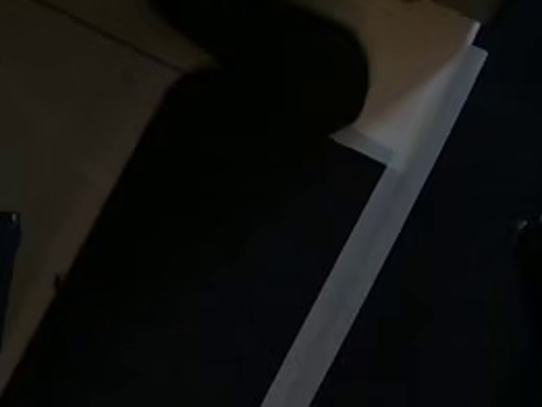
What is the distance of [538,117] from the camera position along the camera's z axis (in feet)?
2.274

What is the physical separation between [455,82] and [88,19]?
0.311 m

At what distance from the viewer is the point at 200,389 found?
2.162 feet

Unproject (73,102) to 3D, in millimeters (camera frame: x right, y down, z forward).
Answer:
(-164, -84, 694)

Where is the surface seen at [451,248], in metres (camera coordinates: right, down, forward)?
(0.139, 0.033, 0.675)

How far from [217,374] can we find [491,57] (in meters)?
0.336

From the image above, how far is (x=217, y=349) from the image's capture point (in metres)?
0.663

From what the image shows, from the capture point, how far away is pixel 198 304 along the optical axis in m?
0.667

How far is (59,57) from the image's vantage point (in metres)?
0.700

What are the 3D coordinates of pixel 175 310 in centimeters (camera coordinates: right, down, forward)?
(-7.4, 8.2, 66.7)

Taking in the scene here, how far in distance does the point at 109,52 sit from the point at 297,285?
0.247 m

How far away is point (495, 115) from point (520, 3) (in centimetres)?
10.1

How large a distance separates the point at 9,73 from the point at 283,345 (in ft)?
1.042

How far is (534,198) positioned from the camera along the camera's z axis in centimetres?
68.2

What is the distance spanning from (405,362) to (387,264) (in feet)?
0.241

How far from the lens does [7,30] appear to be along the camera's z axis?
0.705 metres

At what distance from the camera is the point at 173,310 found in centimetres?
66.7

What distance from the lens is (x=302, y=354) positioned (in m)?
0.663
